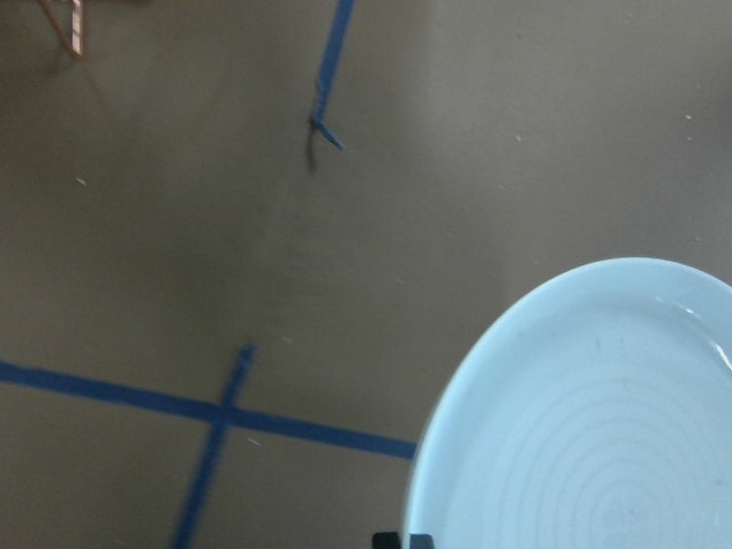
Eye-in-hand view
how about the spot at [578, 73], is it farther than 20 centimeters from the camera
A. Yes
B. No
A
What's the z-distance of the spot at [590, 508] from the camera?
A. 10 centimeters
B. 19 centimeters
B
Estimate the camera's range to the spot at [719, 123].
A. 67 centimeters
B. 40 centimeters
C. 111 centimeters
B
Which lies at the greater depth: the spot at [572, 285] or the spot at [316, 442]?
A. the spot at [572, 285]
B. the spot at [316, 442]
B
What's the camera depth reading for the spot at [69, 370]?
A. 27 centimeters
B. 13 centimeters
A
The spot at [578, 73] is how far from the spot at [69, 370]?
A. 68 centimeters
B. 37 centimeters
B
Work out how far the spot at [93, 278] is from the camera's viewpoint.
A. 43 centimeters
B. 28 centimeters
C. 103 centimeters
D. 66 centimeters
B
